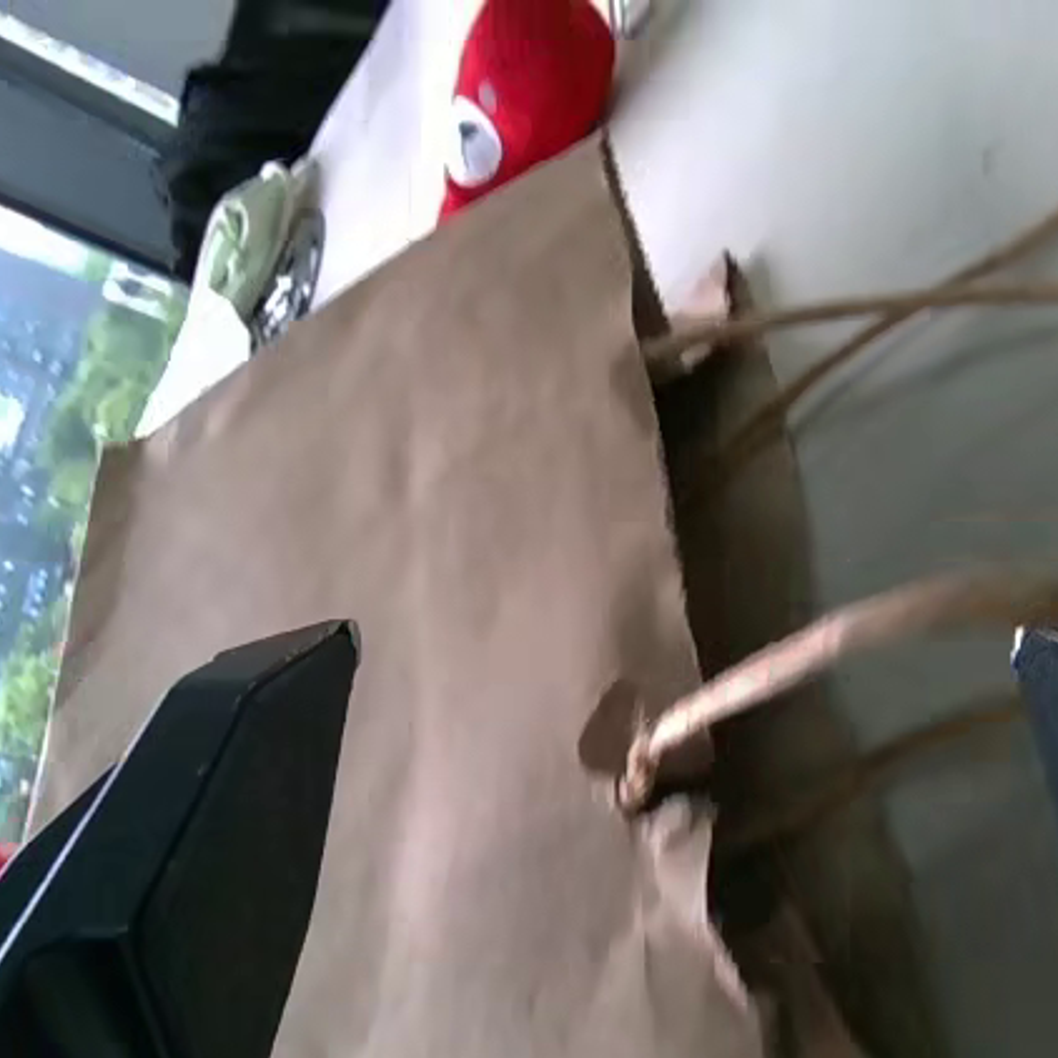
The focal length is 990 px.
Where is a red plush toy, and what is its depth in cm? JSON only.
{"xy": [540, 56], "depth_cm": 28.1}
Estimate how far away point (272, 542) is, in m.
0.204
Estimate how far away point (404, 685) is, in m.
0.169
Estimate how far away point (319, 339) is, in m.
0.228
